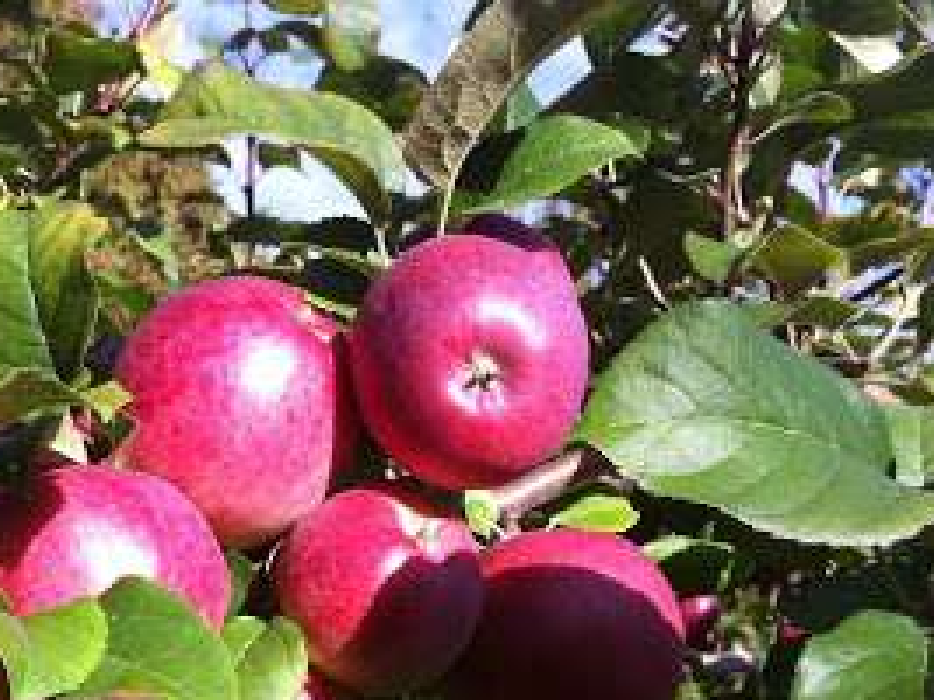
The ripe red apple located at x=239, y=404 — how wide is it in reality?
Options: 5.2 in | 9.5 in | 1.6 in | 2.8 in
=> 2.8 in
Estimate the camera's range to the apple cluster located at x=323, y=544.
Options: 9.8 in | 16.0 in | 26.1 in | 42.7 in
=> 26.1 in
